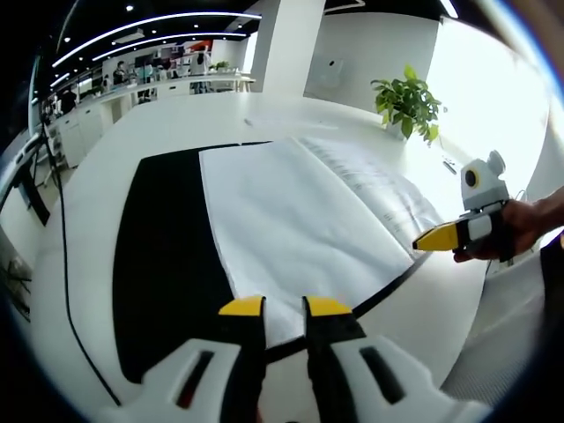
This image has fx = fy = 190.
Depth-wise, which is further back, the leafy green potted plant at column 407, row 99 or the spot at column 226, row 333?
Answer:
Measured from the camera, the farther of the leafy green potted plant at column 407, row 99 and the spot at column 226, row 333 is the leafy green potted plant at column 407, row 99.
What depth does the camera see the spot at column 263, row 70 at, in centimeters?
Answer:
The z-distance from the camera to the spot at column 263, row 70 is 212.4cm.
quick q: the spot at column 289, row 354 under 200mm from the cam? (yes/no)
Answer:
Yes
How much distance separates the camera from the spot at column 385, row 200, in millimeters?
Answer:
The spot at column 385, row 200 sits 247mm from the camera.
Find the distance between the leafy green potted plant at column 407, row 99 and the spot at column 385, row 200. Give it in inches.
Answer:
A string stretched from the leafy green potted plant at column 407, row 99 to the spot at column 385, row 200 would measure 27.4in.
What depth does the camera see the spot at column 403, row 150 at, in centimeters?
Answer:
From the viewpoint of this photo, the spot at column 403, row 150 is 56.1cm away.
